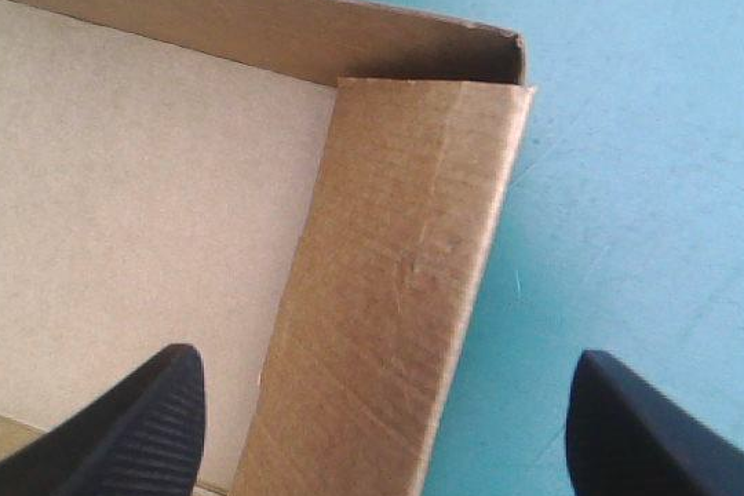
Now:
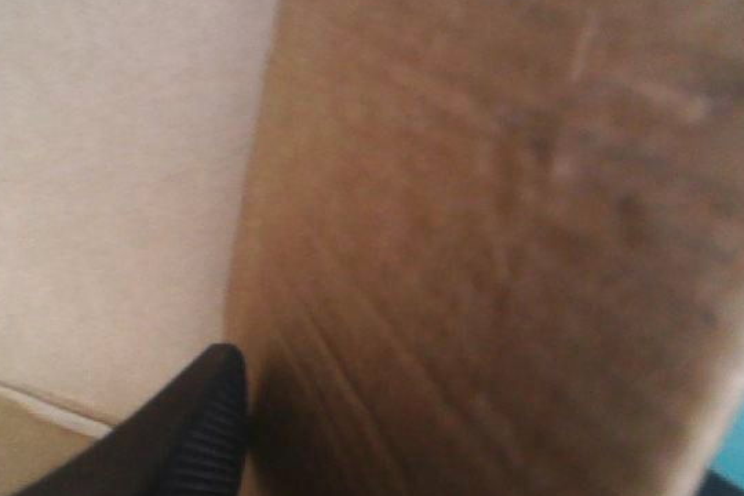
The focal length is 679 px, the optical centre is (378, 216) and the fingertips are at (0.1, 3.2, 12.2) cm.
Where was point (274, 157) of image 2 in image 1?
[300, 286]
